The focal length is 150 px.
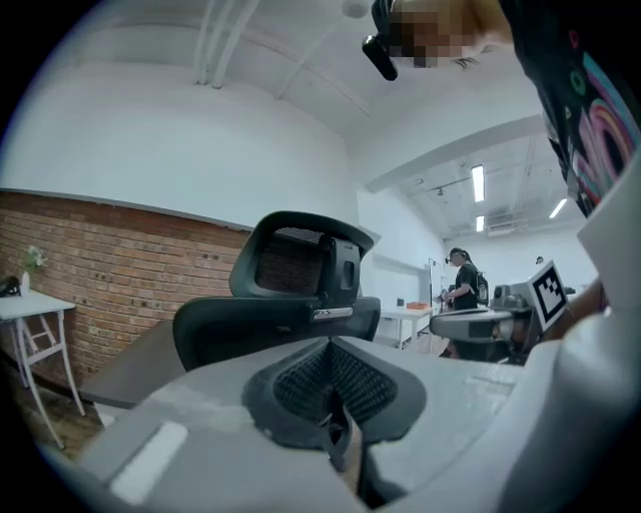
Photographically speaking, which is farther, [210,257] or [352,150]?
[352,150]

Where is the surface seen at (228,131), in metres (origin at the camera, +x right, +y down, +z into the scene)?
(-0.745, -0.981, 0.864)

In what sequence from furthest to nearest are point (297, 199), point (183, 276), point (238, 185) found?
point (297, 199) > point (238, 185) > point (183, 276)

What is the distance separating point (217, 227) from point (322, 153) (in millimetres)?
1274

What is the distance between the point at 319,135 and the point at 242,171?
1.068 m

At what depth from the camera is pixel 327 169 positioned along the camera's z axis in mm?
1450

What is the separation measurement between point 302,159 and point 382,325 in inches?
81.50

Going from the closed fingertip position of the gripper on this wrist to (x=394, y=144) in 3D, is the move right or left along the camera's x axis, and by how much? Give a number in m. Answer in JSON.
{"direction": "right", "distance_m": 0.637}

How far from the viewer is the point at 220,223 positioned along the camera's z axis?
0.863 m

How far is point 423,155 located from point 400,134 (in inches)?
14.66

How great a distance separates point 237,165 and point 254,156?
169mm

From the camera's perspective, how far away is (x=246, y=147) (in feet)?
3.148

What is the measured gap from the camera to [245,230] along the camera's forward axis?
988 millimetres

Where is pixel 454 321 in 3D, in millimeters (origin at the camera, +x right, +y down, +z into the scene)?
(140, 70, 125)

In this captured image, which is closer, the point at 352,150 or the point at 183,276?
the point at 183,276

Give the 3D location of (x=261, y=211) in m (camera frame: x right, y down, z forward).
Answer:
(-0.449, -0.323, 1.024)

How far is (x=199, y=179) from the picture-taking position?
0.758m

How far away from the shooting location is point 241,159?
937mm

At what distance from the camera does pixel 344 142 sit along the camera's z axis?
169.9 centimetres

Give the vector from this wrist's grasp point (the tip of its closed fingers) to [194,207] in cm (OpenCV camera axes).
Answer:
(-80.8, -35.5, 63.4)

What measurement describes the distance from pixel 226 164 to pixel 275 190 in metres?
0.414

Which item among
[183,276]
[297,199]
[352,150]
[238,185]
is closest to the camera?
[183,276]

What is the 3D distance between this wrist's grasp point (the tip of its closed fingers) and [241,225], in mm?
1035

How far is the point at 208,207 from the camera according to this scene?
0.799 m

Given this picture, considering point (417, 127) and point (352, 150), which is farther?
point (352, 150)

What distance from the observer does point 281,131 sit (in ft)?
3.810
